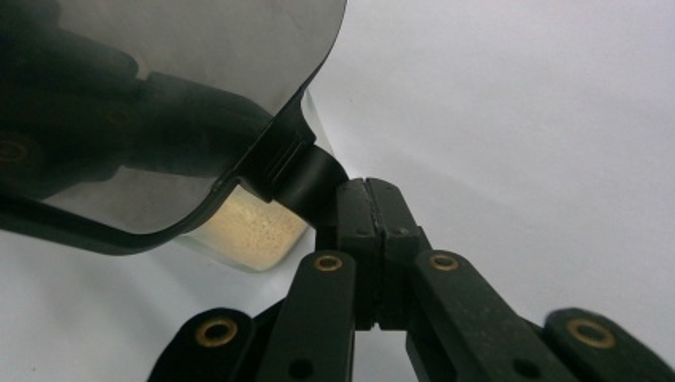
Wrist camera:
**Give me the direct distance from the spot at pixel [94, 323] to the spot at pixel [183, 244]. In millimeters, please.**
57 millimeters

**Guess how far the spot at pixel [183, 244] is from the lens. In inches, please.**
7.0 inches

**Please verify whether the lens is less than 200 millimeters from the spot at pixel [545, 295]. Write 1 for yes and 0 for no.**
1

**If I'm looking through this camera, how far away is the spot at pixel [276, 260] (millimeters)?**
163 millimeters

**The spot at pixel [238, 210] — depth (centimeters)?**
17.6 centimeters

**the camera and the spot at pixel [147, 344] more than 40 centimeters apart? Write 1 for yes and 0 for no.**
0

